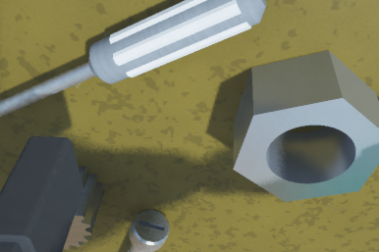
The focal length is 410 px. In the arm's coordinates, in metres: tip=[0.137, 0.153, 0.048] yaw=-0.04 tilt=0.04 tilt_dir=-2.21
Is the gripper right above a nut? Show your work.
Nut: pixel (319, 150)
Going straight down, the gripper lands at: (253, 139)
Error right in the image ≈ 0.023 m
Error up in the image ≈ -0.016 m
Image right, in the arm's axes = (cos(yaw), sin(yaw)) = (cos(-0.04), sin(-0.04)) = (0.999, -0.040)
Image up, in the arm's axes = (-sin(yaw), cos(yaw)) = (0.040, 0.999)
Move = error right × image right + error up × image up = 0.023 × (0.999, -0.040) + (-0.016) × (0.040, 0.999) = (0.022, -0.017) m
Goal = tip + move = (0.137, 0.153) + (0.022, -0.017) = (0.159, 0.136) m
Distance to move = √(0.022² + (-0.017)²) = 0.028 m
Lined up (within 0.02 m)? 0.028 ≥ 0.02, so no
